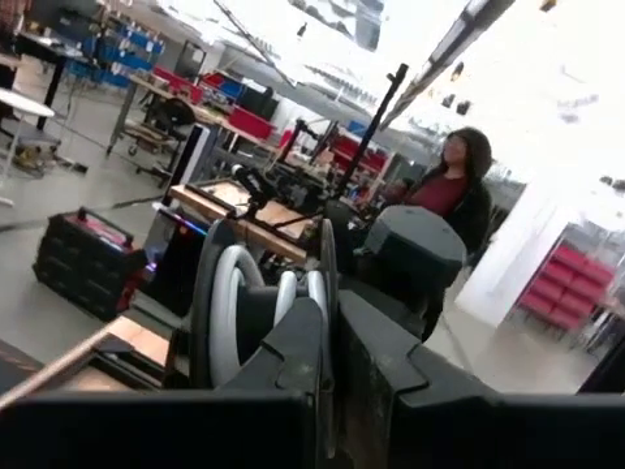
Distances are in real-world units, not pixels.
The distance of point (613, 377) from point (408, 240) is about 0.6 metres.
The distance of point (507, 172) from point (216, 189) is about 3.9 metres.
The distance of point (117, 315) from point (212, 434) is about 2.4 metres.
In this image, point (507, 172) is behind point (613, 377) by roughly 4.5 metres.
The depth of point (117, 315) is 2.2 metres.
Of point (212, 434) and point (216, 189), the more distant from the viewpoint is point (216, 189).
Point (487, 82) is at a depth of 5.0 metres.
